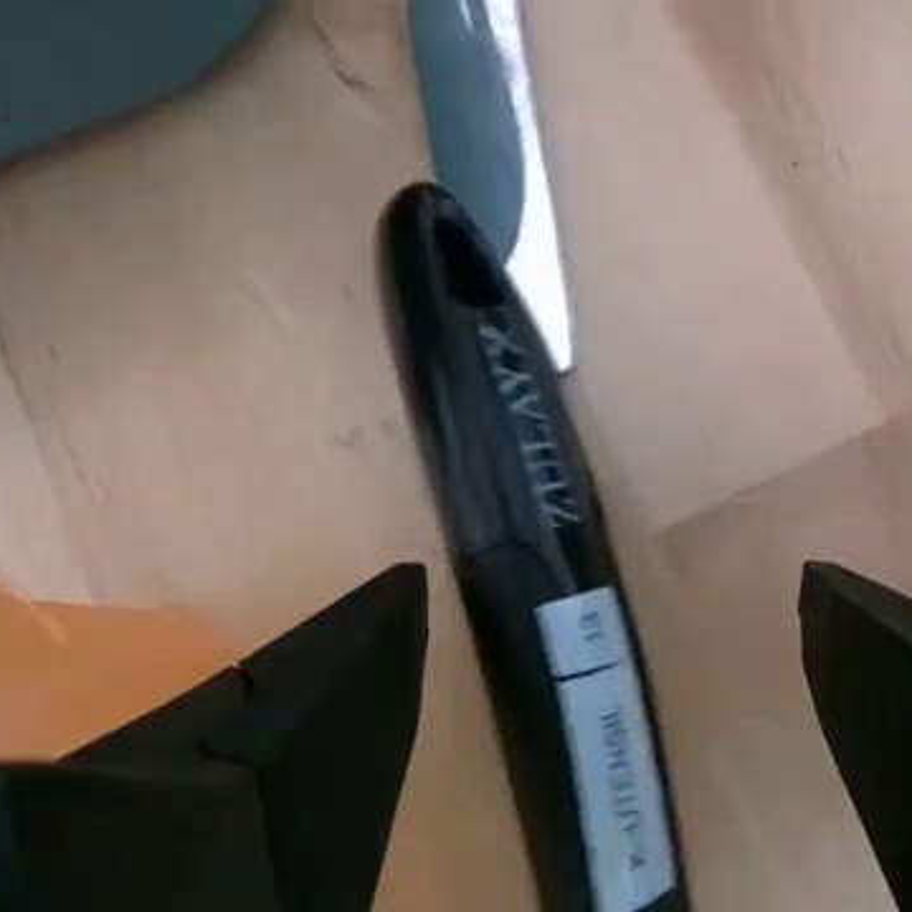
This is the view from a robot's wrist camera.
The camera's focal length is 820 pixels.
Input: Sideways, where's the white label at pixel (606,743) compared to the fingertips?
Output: 2 mm left
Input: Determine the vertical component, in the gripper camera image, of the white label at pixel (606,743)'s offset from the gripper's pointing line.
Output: 14 mm down
